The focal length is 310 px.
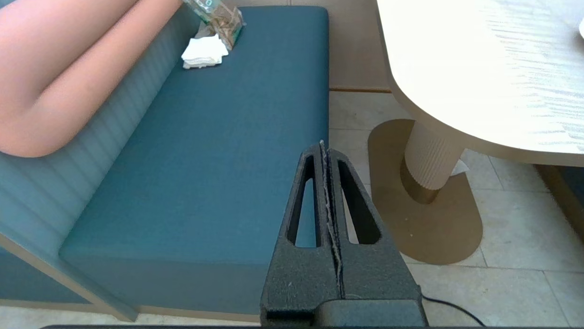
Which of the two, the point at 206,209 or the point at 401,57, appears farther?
the point at 206,209

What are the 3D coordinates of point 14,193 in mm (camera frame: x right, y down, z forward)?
(-432, 45, 479)

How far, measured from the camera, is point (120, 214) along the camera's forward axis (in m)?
0.615

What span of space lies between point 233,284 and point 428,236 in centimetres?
74.5

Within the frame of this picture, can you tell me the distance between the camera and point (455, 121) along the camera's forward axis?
36.3cm

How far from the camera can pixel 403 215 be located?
113.1 centimetres

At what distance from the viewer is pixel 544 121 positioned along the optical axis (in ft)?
1.196

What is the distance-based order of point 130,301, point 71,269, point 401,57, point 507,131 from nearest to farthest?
point 507,131
point 401,57
point 71,269
point 130,301

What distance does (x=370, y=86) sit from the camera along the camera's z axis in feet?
5.416

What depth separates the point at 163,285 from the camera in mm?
665

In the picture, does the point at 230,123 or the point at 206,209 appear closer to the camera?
the point at 206,209

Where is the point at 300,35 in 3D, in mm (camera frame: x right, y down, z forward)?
(27, -464, 1112)

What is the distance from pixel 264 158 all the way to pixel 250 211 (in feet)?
0.474

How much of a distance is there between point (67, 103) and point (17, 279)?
1.496ft

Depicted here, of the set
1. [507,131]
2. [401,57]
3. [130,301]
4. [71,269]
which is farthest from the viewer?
[130,301]

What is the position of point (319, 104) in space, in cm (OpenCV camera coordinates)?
(7.4, -16.3, 84.0)

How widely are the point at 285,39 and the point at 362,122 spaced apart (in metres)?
0.585

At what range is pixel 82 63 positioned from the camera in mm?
571

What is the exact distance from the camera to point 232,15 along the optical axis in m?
1.067

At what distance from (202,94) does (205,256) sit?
0.501 meters

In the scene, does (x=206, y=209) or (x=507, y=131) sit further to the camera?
(x=206, y=209)

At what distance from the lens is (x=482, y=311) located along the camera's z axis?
0.924m

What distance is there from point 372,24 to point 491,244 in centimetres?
102.2
